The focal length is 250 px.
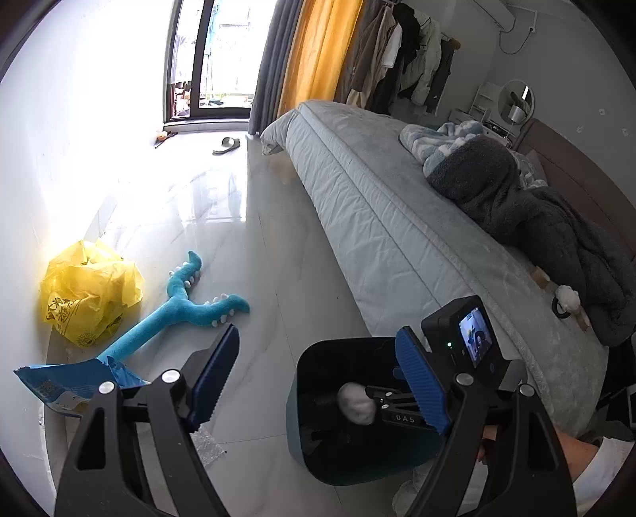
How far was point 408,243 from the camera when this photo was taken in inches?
15.79

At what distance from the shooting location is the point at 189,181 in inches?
42.00

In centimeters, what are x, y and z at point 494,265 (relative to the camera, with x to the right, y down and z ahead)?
(28.1, 0.2, 31.3)

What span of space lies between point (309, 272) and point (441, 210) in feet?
1.691

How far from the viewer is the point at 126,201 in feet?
2.878

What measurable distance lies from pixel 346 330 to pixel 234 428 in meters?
0.419

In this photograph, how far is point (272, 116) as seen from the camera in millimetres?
1516

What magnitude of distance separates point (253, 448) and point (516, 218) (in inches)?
28.57

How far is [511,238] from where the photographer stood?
1.314ft

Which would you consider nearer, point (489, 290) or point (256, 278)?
point (489, 290)

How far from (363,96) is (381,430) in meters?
1.868

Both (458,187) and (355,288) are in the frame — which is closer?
(458,187)

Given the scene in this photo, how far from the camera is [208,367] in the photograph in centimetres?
7.9

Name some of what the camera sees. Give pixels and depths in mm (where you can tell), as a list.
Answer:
- blue plush toy [186,310]: 577 mm
- dark teal trash bin [306,442]
- wad [356,402]
- blue snack bag [75,383]
- crumpled yellow plastic bag [90,292]
- grey bed [417,247]: 383 mm

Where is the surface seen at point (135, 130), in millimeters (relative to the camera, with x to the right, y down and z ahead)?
(-1038, -765, 955)

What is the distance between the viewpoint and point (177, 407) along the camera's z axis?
2.36 inches

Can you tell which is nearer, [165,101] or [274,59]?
[274,59]

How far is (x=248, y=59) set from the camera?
1.415 m
